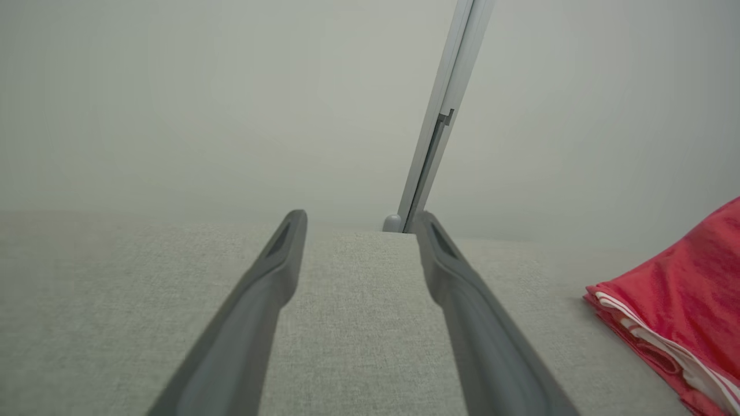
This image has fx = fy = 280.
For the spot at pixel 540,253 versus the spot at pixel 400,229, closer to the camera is the spot at pixel 540,253.
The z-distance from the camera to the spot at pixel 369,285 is 27 cm.
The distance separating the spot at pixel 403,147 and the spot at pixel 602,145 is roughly 50 cm.
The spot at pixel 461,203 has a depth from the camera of 71 cm.
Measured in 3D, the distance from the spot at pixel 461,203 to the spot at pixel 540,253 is 32 cm.
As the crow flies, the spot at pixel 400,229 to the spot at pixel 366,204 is 11 cm.
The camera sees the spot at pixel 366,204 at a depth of 67 cm.
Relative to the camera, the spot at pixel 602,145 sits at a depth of 68 cm.
